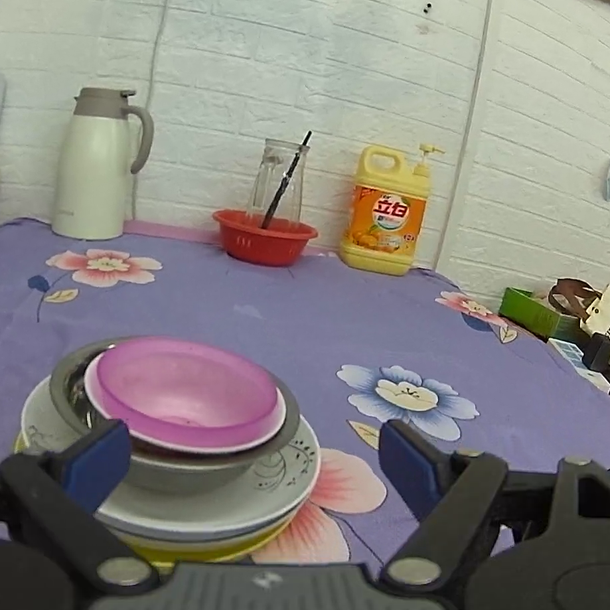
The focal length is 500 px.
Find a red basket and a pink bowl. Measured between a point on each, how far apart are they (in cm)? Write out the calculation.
Red basket: pixel (280, 245), depth ~ 80.0 cm
Pink bowl: pixel (191, 397), depth ~ 28.7 cm
Offset in the image plane ~ 16.5 cm
Depth offset = 80.0 - 28.7 = 51.3 cm
Straight-line distance = sqrt(offset in the image plane**2 + depth offset**2) = sqrt(16.5**2 + 51.3**2) = 53.9 cm
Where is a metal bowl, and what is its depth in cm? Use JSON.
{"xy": [158, 469], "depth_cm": 21.9}
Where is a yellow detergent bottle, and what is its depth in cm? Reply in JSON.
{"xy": [380, 241], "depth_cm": 90.9}
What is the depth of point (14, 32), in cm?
74.0
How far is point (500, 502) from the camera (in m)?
0.085
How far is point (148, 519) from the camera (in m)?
0.214
